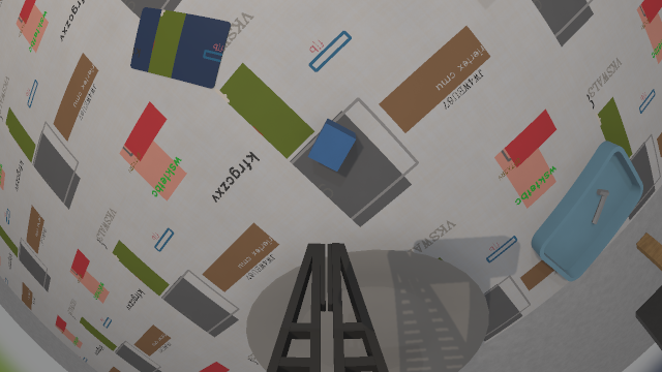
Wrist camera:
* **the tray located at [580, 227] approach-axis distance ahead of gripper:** 9.0 cm
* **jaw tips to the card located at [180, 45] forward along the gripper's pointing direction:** 17.0 cm
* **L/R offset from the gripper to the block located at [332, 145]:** right by 0.4 cm
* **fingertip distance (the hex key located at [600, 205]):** 31.2 cm
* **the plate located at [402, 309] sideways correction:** right by 7.6 cm
